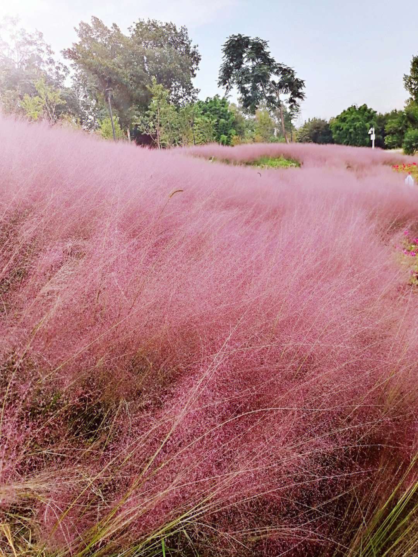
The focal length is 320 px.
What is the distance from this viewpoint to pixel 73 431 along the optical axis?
3.34 ft

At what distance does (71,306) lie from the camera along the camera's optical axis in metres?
1.15

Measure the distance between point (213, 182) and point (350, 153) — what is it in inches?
329

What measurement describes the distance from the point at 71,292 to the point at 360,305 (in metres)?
1.33

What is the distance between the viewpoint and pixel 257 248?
207cm

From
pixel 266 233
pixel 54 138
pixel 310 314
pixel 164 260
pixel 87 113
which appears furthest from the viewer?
pixel 87 113

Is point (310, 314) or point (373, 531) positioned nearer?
point (373, 531)

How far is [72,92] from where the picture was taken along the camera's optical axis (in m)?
11.3

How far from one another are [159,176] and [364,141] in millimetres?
17867

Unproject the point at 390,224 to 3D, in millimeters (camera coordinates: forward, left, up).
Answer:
(3627, -2049, 605)

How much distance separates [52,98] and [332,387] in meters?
10.2

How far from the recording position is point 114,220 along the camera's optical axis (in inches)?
69.7

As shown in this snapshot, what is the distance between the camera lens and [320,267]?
205 centimetres

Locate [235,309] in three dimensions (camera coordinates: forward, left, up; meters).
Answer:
(1.34, -0.11, -0.13)

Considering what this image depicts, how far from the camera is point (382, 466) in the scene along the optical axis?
108cm

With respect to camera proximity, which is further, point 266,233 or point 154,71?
point 154,71

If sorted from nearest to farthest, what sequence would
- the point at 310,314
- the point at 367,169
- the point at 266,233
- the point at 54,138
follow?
the point at 310,314 → the point at 266,233 → the point at 54,138 → the point at 367,169

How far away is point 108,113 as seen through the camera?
1186 cm

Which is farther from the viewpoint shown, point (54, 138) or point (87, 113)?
point (87, 113)

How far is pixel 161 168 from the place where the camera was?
11.5 ft

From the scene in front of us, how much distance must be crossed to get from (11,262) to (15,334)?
0.49 metres

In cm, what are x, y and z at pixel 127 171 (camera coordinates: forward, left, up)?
(290, 74, 97)

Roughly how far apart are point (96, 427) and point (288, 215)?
2.75 metres
